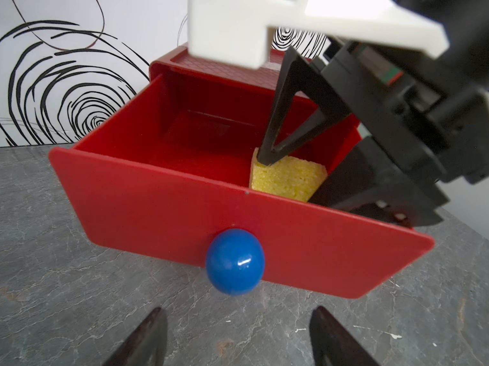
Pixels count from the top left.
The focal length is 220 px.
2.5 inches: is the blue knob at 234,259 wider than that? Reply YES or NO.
NO.
